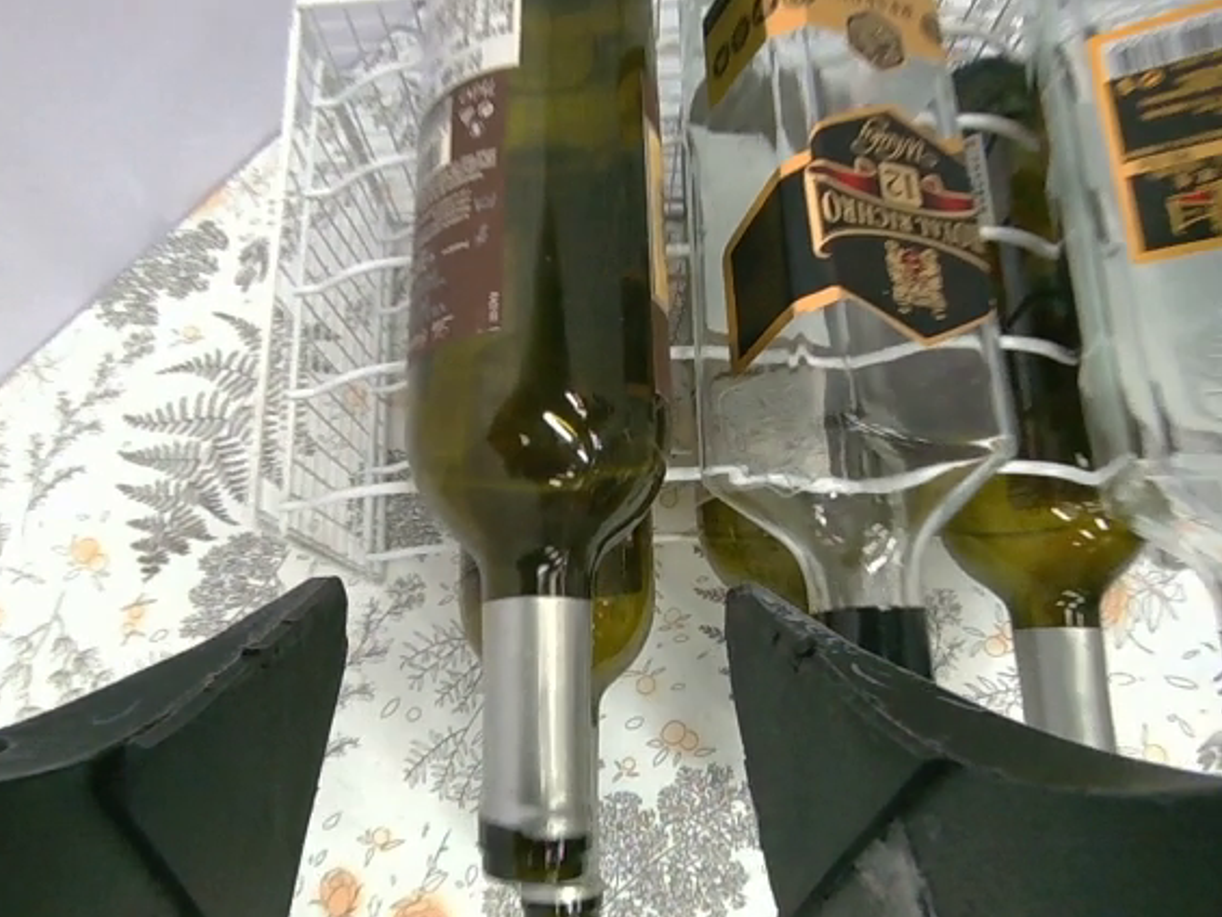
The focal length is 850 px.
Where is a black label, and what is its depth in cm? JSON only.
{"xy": [881, 197], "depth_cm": 21.4}
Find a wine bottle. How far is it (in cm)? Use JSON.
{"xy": [1037, 537], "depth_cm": 30.0}
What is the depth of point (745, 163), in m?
0.233
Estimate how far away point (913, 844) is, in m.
0.075
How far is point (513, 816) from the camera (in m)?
0.200
